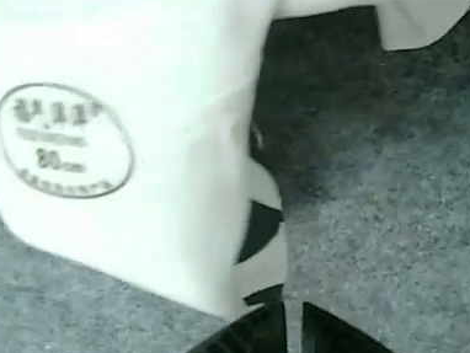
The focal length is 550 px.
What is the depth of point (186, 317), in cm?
20.1
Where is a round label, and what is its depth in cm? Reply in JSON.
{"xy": [65, 143], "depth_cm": 10.3}
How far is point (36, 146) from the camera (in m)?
0.106
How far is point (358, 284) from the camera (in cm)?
19.4
